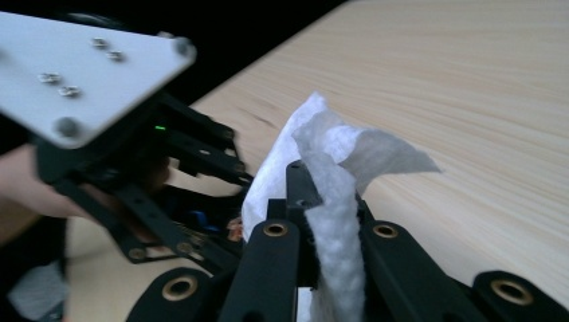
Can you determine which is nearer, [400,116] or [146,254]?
[146,254]

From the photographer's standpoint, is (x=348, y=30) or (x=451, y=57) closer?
(x=451, y=57)

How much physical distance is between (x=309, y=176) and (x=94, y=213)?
11.1cm

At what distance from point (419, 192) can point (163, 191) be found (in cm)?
17.9

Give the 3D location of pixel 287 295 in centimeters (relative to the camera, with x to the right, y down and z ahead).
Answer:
(0.1, 2.3, 5.0)

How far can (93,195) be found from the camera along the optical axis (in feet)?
0.48

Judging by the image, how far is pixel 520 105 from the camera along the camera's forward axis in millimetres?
227

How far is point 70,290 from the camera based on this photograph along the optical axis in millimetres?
273

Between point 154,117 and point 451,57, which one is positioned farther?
point 451,57

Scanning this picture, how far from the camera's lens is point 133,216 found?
15.3 cm

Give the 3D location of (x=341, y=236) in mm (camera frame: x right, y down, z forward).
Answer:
(14, 18, 70)

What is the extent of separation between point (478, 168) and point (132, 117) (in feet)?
0.73

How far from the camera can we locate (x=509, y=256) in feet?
0.52

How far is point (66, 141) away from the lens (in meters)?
0.10

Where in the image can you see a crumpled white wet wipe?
(336, 201)

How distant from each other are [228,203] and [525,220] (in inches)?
7.24

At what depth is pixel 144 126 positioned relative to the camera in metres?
0.15

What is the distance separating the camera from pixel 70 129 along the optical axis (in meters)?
0.10
